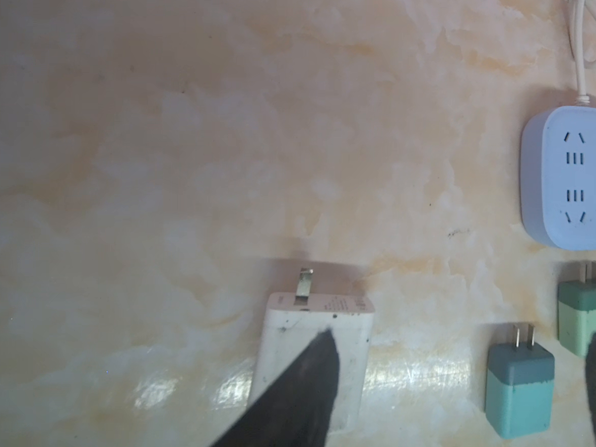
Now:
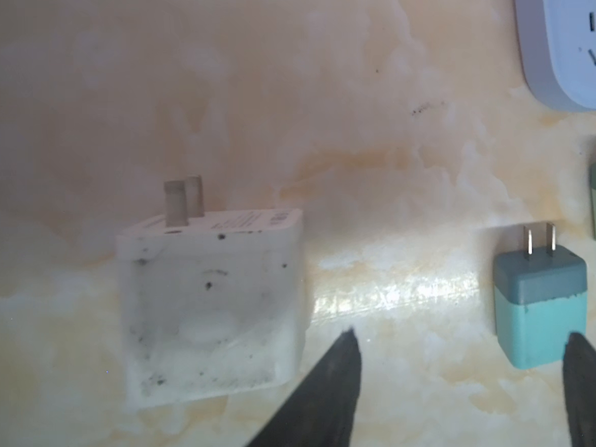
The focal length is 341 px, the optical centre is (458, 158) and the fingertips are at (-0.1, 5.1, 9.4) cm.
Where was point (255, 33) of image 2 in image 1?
[359, 173]
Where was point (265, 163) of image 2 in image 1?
[348, 261]
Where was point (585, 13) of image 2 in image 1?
[564, 190]
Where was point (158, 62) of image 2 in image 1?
[296, 185]
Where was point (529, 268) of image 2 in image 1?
[516, 357]
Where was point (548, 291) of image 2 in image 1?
[529, 376]
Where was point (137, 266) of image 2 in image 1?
[279, 332]
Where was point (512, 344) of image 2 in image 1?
[500, 417]
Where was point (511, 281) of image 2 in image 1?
[504, 366]
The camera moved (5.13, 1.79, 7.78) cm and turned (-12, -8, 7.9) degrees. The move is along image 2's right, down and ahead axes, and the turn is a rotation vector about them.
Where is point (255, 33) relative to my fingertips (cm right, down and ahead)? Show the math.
In image 1: (359, 173)
Lens distortion: small
Without the rotation = (359, 173) rotated by (12, 8, -7.9) degrees = (406, 112)
Parallax in x = 406 - 255 = 151 px
Pixels from centre = 406 - 458 = -52 px
Depth = (focal length * move right - pixels from centre * move ahead) / parallax = (341 * 5.13 - (-52) * 7.78) / 151 = (1749.33 - (-404.56)) / 151 = 2153.89 / 151 = 14.3 cm
Right of the camera: about -8.5 cm
Down from the camera: about -4.9 cm
From the fingertips = (right, down, depth) - fingertips = (-8.5, -4.9, 14.3) - (-0.1, 5.1, 9.4) = (-8.4, -10.0, 4.9) cm
Is that point where the fingertips would close? no
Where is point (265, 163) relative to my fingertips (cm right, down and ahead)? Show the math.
In image 1: (348, 261)
Lens distortion: small
Without the rotation = (348, 261) rotated by (12, 8, -7.9) degrees = (411, 195)
Parallax in x = 411 - 265 = 146 px
Pixels from centre = 411 - 458 = -47 px
Depth = (focal length * move right - pixels from centre * move ahead) / parallax = (341 * 5.13 - (-47) * 7.78) / 146 = (1749.33 - (-365.66)) / 146 = 2114.99 / 146 = 14.5 cm
Right of the camera = (x - centre x) * depth / focal length = (265 - 458) * 14.5 / 341 = -8.2 cm
Down from the camera = (y - centre y) * depth / focal length = (163 - 158) * 14.5 / 341 = 0.2 cm
From the fingertips = (right, down, depth) - fingertips = (-8.2, 0.2, 14.5) - (-0.1, 5.1, 9.4) = (-8.1, -4.9, 5.1) cm
Is that point where the fingertips would close? no
